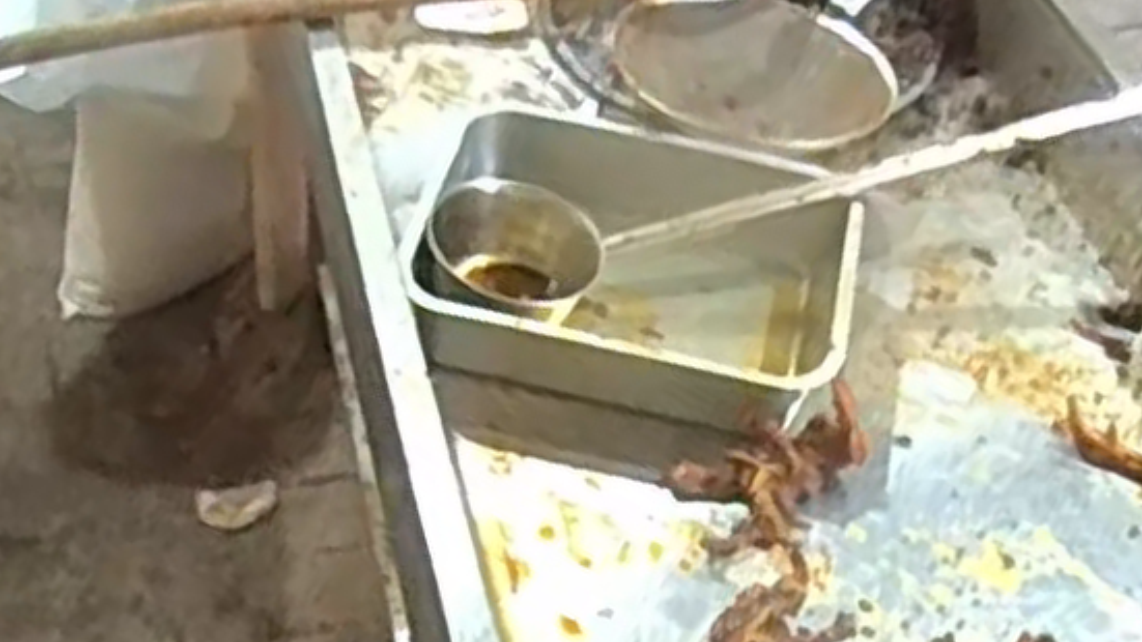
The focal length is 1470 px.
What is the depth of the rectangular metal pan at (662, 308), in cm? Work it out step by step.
Edge pixels: (413, 220), (853, 319)
True size: about 41.4 cm
Size in the image = sqrt((853 - 413)^2 + (319 - 220)^2) = 451 px
Distance = focal length * true size / size in the image = 1470 * 41.4 / 451 = 134.9 cm
